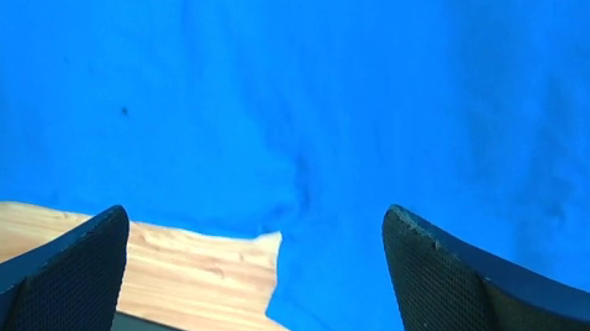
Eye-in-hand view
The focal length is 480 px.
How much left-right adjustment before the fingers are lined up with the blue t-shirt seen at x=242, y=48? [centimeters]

left: 1.1

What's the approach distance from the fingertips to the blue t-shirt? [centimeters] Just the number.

17.6

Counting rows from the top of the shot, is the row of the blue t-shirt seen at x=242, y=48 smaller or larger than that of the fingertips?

smaller

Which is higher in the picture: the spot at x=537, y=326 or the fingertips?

the fingertips

